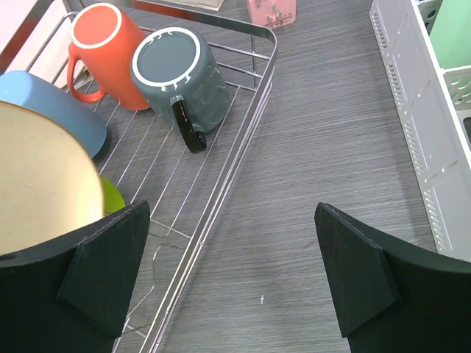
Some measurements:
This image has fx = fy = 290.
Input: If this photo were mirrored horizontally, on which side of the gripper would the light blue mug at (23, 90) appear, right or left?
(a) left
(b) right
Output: b
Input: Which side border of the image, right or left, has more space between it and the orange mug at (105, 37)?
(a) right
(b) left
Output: a
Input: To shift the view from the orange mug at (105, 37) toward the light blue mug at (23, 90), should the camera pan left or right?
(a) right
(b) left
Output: b
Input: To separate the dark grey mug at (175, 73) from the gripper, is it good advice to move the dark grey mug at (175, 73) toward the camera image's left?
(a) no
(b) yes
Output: b
